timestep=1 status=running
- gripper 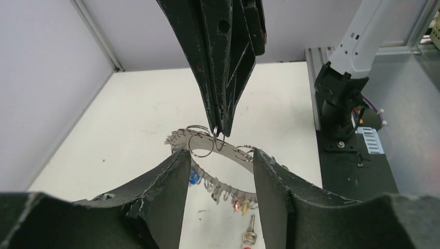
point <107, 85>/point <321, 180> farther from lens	Point <107, 85>.
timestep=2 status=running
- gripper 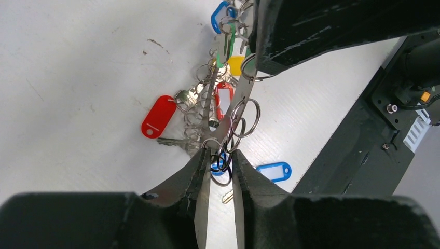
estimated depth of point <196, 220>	2.6 inches.
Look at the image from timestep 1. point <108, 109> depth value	27.5 inches.
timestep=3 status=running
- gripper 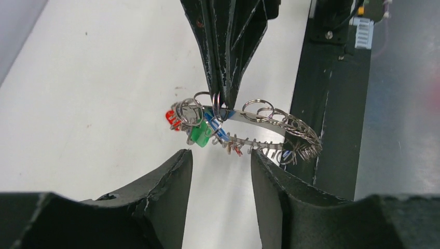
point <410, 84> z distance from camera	16.0 inches.
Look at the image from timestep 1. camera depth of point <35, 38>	23.3 inches.
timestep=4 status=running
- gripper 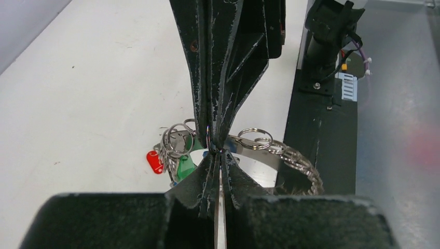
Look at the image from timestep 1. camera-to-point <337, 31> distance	26.8 inches.
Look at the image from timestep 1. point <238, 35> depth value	7.1 inches.
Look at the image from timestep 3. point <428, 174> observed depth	14.3 inches.
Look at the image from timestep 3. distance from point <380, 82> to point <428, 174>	6.9 inches.
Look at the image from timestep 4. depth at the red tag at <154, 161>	16.3 inches.
